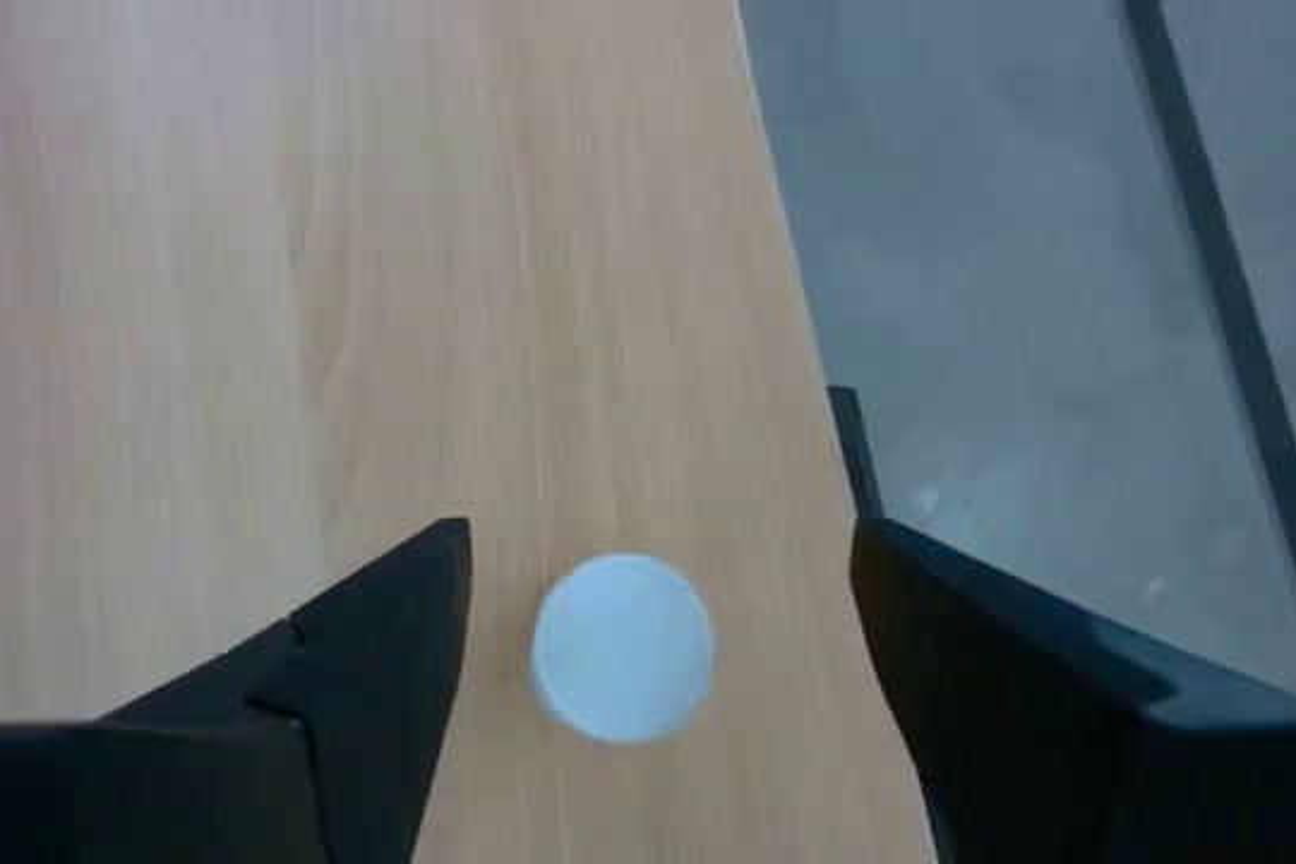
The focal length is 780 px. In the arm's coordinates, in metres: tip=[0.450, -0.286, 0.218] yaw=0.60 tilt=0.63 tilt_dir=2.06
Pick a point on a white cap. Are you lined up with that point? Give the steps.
White cap: at (625, 649)
Spot straight below the gripper: (674, 562)
Error right in the image ≈ -0.007 m
Error up in the image ≈ -0.012 m
Image right, in the arm's axes = (cos(yaw), sin(yaw)) = (cos(0.60), sin(0.60)) = (0.825, 0.565)
Image up, in the arm's axes = (-sin(yaw), cos(yaw)) = (-0.565, 0.825)
Move = error right * image right + error up * image up = -0.007 * (0.825, 0.565) + (-0.012) * (-0.565, 0.825) = (0.001, -0.014) m
Target = tip + move = (0.450, -0.286) + (0.001, -0.014) = (0.451, -0.300) m
Distance to move = sqrt(0.001^2 + (-0.014)^2) = 0.014 m
Lined up (within 0.02 m)? 0.014 < 0.02, so yes
